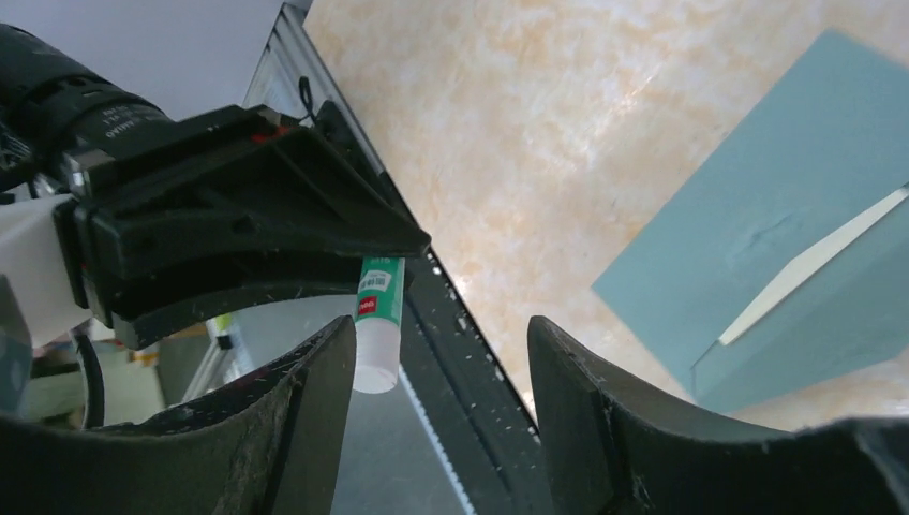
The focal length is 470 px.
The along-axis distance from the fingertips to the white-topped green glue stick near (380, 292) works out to 3.3 cm.
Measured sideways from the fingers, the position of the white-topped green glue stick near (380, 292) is 2.7 cm to the left.
